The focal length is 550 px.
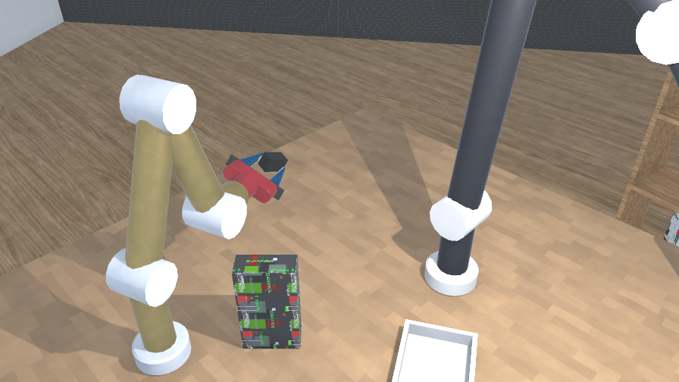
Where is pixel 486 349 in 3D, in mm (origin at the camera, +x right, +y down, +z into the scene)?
(242, 261, 909)

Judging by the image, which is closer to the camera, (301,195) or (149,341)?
(149,341)

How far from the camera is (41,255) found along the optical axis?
83.05 inches

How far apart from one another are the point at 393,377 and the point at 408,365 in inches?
2.15

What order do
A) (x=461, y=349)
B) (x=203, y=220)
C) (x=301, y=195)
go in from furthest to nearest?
(x=301, y=195) > (x=461, y=349) > (x=203, y=220)

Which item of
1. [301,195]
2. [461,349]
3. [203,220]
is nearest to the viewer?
[203,220]

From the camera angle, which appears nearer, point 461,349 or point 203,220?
point 203,220

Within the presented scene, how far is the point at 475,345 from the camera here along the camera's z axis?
0.88m

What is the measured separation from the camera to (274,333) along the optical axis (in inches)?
34.91

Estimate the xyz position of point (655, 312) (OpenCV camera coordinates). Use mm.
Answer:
(561, 215, 975)

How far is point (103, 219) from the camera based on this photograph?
2292 mm

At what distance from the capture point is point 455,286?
3.245 ft

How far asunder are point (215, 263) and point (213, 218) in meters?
0.29

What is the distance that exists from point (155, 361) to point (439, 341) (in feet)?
1.50

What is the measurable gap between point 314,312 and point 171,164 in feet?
1.25

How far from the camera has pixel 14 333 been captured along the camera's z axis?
0.94 m

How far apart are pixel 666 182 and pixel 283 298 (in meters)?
1.72

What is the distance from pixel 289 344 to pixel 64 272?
48.4 centimetres

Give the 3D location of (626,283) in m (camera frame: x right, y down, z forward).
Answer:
(0.539, 0.174, 1.034)

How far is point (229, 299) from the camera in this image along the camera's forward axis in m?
1.00

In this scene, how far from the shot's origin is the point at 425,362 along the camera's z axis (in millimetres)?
883

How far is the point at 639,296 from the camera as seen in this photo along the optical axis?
3.304ft
